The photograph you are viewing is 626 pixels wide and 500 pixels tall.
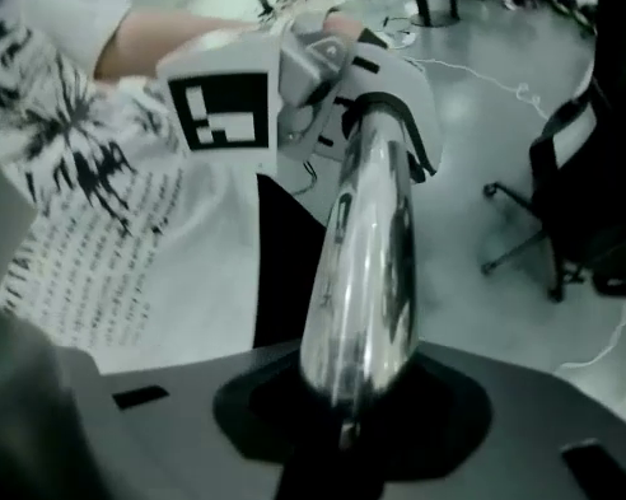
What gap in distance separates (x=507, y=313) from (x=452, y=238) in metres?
0.464

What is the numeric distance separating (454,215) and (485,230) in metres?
0.175

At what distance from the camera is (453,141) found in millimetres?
839

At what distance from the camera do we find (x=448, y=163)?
2.762ft

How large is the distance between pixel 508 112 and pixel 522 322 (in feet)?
4.230

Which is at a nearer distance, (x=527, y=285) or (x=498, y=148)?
(x=527, y=285)

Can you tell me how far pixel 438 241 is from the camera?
2.699ft

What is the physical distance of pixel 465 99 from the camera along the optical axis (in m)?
0.818

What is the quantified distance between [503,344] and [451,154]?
3.451ft

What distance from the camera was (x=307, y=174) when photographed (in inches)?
54.07

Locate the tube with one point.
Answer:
(364, 261)

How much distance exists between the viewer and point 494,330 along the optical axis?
24.44 inches

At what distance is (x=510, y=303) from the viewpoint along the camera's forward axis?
59.7 cm

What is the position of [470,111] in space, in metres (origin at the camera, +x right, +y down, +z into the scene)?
(0.963, -0.901, 0.798)

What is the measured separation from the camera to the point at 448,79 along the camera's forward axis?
0.887m

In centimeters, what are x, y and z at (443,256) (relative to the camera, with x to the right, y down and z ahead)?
(62.9, 3.6, 80.1)

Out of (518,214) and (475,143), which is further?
(475,143)
